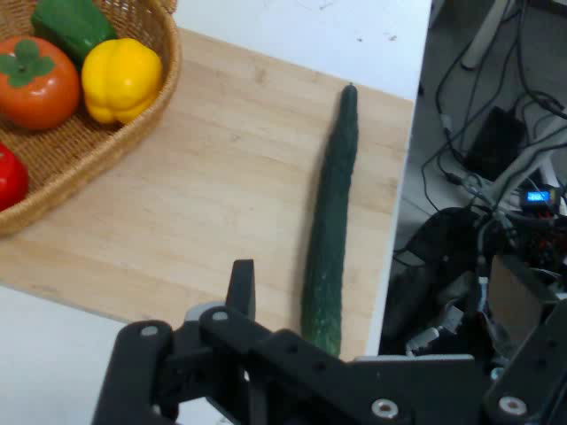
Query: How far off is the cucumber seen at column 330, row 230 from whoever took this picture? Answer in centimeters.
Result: About 51.9cm.
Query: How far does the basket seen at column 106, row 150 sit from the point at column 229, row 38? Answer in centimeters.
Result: About 26.8cm.
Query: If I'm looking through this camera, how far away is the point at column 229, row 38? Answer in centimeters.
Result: About 67.0cm.
